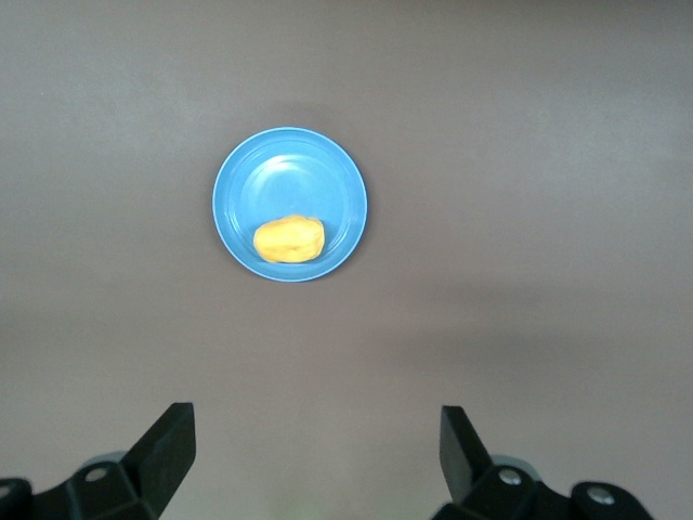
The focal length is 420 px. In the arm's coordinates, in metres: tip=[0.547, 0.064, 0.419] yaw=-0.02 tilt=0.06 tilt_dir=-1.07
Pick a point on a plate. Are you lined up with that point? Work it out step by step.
Plate: pixel (287, 170)
Spot straight below the gripper: (329, 257)
Offset right in the image ≈ -0.053 m
Offset up in the image ≈ 0.114 m
Image right, in the arm's axes = (cos(yaw), sin(yaw)) = (cos(-0.02), sin(-0.02)) = (1.000, -0.020)
Image up, in the arm's axes = (-sin(yaw), cos(yaw)) = (0.020, 1.000)
Move = offset right * image right + offset up * image up = -0.053 * (1.000, -0.020) + 0.114 * (0.020, 1.000) = (-0.051, 0.115) m
Target = tip + move = (0.547, 0.064) + (-0.051, 0.115) = (0.496, 0.179) m
Length of the move = sqrt((-0.051)^2 + 0.115^2) = 0.126 m
Lined up (within 0.02 m)? 0.126 >= 0.02, so no
